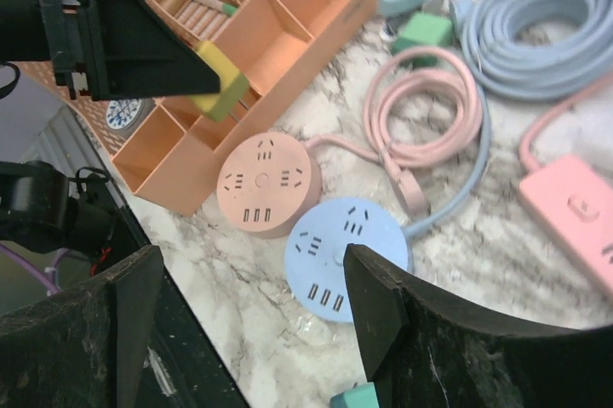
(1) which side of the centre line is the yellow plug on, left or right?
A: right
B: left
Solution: B
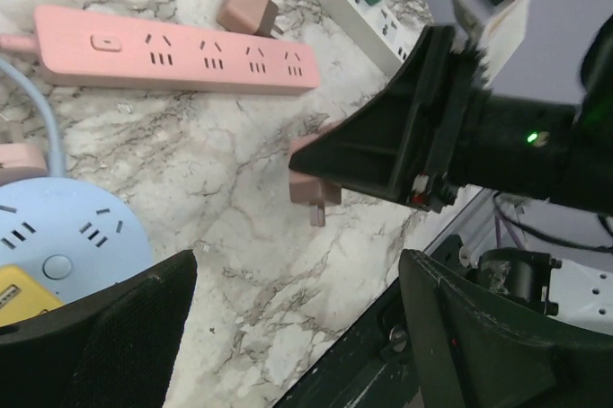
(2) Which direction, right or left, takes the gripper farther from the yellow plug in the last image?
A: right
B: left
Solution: A
